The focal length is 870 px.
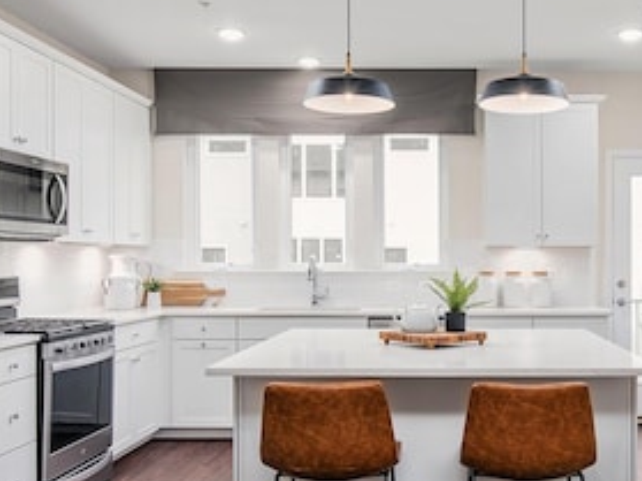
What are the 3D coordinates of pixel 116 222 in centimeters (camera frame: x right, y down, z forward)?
(-140, -11, 634)

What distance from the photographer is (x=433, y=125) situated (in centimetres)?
662

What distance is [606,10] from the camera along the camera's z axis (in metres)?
5.15

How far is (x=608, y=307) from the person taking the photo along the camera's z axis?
6.49 m

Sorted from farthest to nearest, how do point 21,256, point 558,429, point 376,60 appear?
point 376,60
point 21,256
point 558,429

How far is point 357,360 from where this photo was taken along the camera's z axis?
3.16 metres

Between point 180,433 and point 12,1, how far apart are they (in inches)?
119

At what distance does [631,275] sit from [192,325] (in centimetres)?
336

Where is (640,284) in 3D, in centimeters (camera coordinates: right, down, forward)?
(250, 33, 656)

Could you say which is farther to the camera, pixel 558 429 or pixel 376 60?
pixel 376 60

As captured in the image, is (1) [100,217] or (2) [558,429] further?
(1) [100,217]

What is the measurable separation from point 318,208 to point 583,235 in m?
2.06

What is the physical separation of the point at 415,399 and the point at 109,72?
4.70 m

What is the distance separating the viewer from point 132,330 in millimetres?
5767

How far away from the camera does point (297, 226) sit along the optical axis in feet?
22.8

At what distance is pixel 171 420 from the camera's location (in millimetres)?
6370

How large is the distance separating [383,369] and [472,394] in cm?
34

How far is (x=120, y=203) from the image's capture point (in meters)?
6.43

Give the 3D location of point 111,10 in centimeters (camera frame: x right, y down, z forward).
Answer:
(-121, -134, 551)

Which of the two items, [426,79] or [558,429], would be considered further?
[426,79]

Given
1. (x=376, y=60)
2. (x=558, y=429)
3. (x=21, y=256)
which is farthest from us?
(x=376, y=60)

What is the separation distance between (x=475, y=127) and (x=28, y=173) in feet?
10.5

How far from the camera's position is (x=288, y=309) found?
21.7 feet
